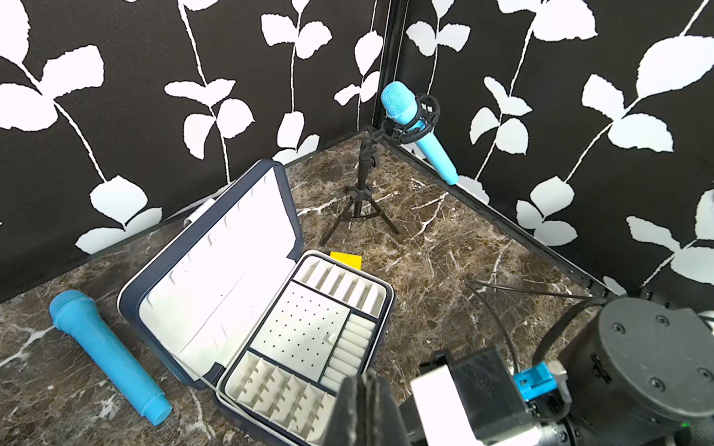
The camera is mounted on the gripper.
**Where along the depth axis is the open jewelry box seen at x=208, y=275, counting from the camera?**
roughly 37.2 cm

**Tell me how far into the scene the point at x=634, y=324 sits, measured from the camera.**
roughly 18.0 cm

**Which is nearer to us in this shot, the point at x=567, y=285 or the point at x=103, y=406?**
the point at x=103, y=406

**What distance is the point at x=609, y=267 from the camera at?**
roughly 67.5 cm

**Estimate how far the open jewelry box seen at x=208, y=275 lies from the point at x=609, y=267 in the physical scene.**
roughly 75.9 cm

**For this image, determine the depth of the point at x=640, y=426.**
roughly 16.7 cm

